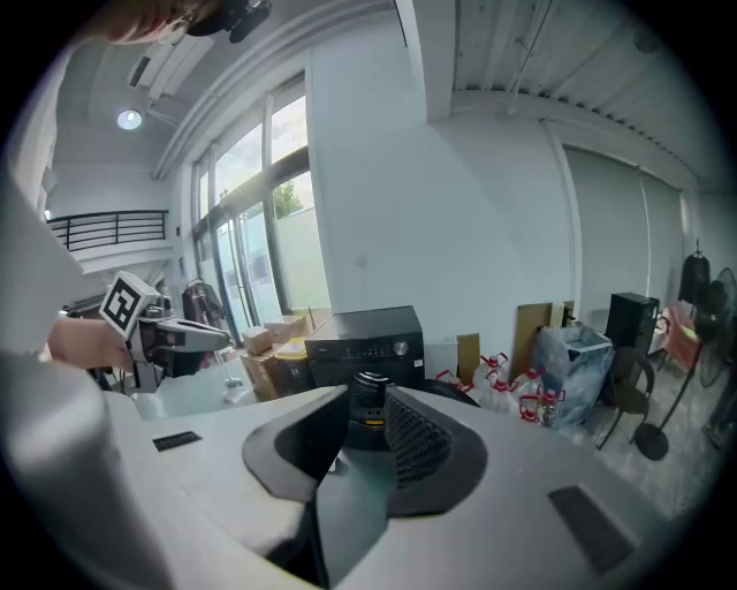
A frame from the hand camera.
Question: Which sits further from the lens, pixel x=316, y=241 or pixel x=476, y=309? Use a full sentence.
Answer: In this photo, of pixel x=476, y=309 and pixel x=316, y=241, the more distant one is pixel x=316, y=241.

Question: Need depth of pixel x=220, y=197 from the camera. Roughly is fine. Use a full sentence.
Answer: Along the camera's viewing axis, pixel x=220, y=197 is 2.3 m out.

Question: How far is pixel x=232, y=161 from where the picture was taken? Roughly is fine. Use a full sentence.
Answer: In camera coordinates, pixel x=232, y=161 has a depth of 2.2 m.

Question: Camera-to-pixel x=327, y=256 range? Roughly is fine. Use a full sentence.
Answer: The estimated depth of pixel x=327, y=256 from the camera is 1.7 m.

Question: Pixel x=469, y=303 — depth? Roughly is fine. Use a full sentence.
Answer: From the viewpoint of this photo, pixel x=469, y=303 is 1.4 m away.

Question: Is pixel x=308, y=202 less than 4 m away from where the picture was taken?
Answer: yes

Question: Distance between pixel x=308, y=202 and pixel x=469, y=303 please
Roughly is fine. Use a full sentence.
Answer: The vector from pixel x=308, y=202 to pixel x=469, y=303 has a length of 2.1 m.

